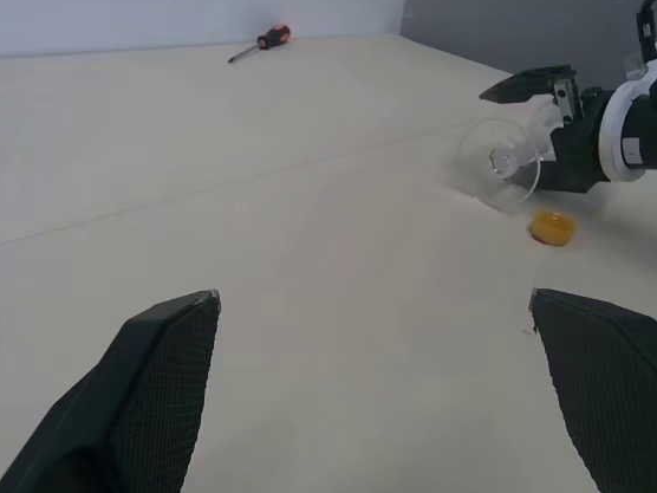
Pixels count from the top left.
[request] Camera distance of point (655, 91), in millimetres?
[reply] 297mm.
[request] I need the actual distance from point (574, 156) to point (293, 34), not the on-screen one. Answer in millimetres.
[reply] 561mm.
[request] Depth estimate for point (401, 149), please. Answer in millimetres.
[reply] 434mm.
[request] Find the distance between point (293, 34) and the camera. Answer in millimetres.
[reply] 766mm.
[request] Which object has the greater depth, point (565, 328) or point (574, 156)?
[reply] Point (574, 156).
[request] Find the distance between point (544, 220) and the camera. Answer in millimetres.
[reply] 330mm.
